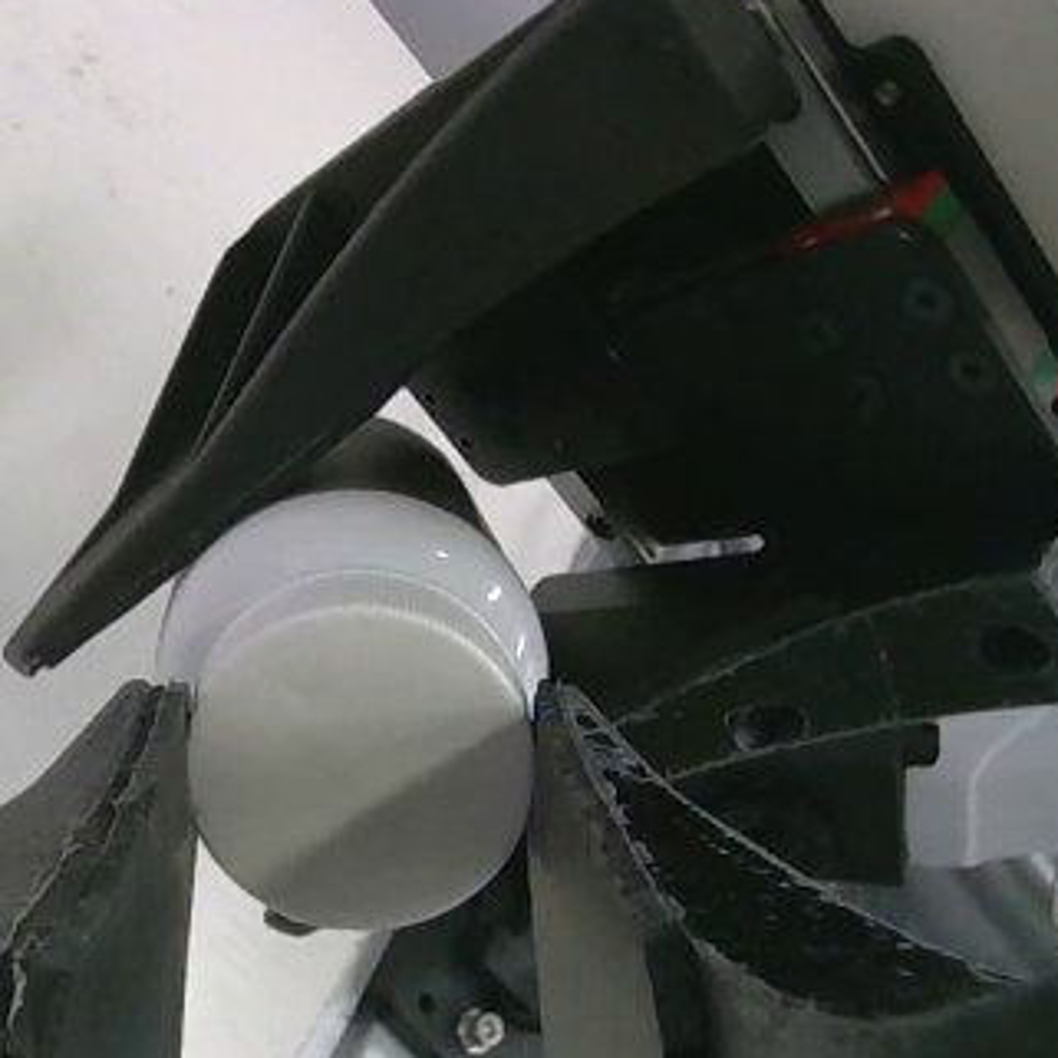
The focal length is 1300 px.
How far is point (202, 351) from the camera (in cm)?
19.8
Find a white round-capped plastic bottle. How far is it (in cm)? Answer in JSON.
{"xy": [357, 641], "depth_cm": 13.7}
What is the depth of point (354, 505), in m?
0.160
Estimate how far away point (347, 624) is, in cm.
13.6
